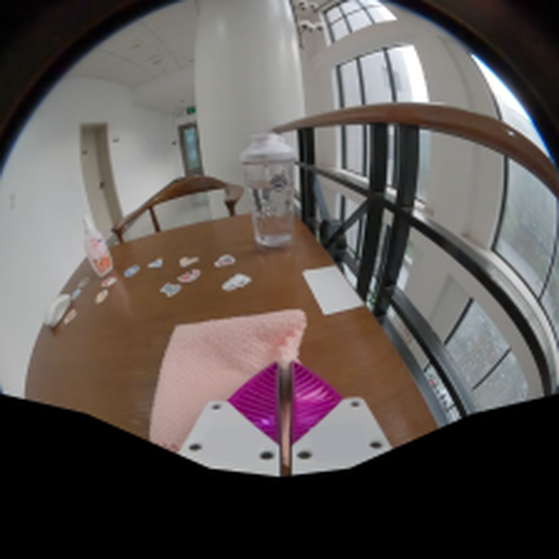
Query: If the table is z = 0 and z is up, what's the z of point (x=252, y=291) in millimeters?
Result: Roughly 0 millimetres.
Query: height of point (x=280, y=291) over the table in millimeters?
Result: Roughly 0 millimetres.
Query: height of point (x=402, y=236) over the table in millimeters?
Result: Roughly 26 millimetres.
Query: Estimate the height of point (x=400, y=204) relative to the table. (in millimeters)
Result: Roughly 93 millimetres.
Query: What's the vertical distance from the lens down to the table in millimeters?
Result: Roughly 200 millimetres.
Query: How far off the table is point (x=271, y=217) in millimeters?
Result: Roughly 70 millimetres.
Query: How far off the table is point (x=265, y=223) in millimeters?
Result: Roughly 58 millimetres.
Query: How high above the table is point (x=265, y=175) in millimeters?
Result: Roughly 144 millimetres.
